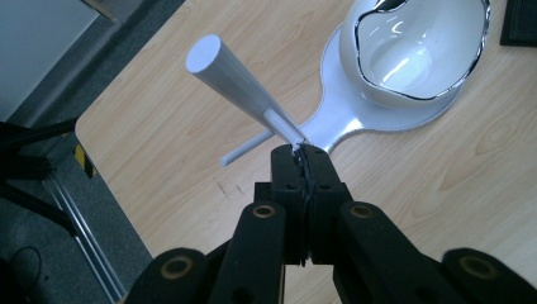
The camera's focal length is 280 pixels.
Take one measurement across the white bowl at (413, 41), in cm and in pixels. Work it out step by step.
Physical size: about 12.9 cm
Edge pixels: (340, 53), (480, 53)
Apparent size = 480 - 340 = 140 px
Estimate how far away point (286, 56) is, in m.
0.39
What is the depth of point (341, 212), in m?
0.07
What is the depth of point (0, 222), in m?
1.36
